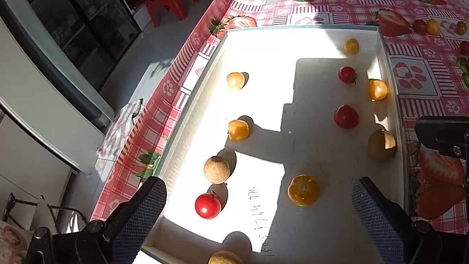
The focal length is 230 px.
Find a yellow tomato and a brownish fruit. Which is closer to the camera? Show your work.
Yellow tomato: at (302, 191), depth ≈ 15.8 cm
Brownish fruit: at (216, 169), depth ≈ 18.7 cm
Depths: 15.8 < 18.7
Closer to the camera: yellow tomato
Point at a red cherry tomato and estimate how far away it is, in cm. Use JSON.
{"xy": [345, 116], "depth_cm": 19.4}
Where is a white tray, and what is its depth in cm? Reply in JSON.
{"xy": [314, 255], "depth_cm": 14.5}
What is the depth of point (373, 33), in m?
0.24
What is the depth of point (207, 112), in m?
0.26
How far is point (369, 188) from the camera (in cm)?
9.2
